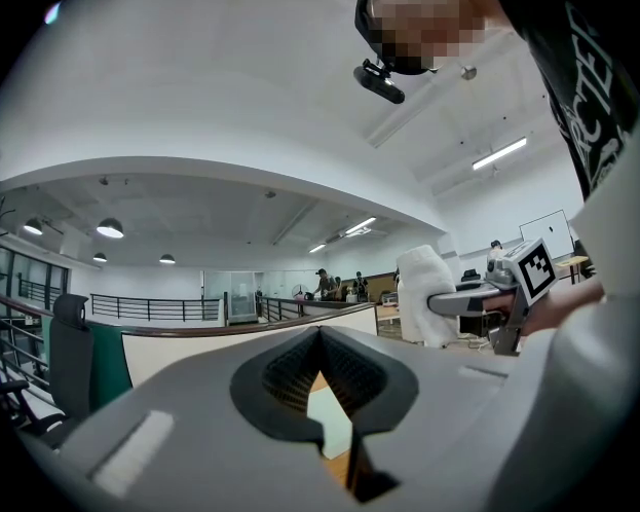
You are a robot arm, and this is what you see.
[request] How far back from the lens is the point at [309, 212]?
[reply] 4.73 meters.
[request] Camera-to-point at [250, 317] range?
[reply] 7.21 meters.
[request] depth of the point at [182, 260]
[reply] 4.87 meters.
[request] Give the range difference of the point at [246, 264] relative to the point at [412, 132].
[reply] 4.02 meters.
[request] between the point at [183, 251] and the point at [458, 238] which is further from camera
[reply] The point at [183, 251].
